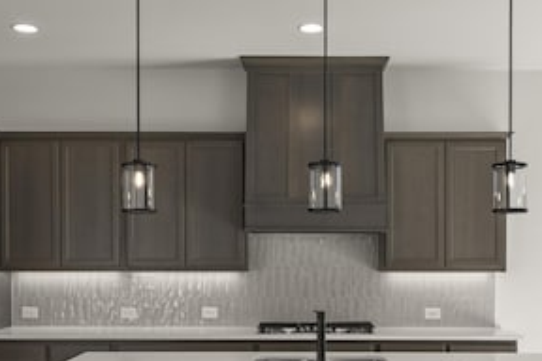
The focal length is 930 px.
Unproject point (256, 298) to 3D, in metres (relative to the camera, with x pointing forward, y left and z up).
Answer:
(7.07, 0.11, -0.89)

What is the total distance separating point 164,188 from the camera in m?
6.87

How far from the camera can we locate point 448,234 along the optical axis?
21.9 feet

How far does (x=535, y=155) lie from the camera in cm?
707

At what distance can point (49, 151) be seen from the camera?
6.96 metres

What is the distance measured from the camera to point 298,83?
261 inches

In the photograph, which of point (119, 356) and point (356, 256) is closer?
point (119, 356)

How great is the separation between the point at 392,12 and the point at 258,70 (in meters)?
1.36

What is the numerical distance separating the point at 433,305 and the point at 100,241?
253cm

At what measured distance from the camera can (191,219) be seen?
6.85 m

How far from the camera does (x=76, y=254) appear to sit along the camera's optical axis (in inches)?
272

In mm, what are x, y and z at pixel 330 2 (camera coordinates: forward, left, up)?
(5363, -337, 997)

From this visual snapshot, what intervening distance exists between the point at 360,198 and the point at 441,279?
1.03 meters

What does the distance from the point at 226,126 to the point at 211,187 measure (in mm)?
599

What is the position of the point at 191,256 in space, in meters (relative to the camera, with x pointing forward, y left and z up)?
(6.83, 0.58, -0.56)

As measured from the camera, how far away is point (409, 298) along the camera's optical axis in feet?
22.9

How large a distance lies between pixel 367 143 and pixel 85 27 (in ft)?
6.64

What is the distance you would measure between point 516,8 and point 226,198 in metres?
2.48

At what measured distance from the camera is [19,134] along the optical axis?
22.9 ft

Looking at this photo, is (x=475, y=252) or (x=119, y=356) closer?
(x=119, y=356)
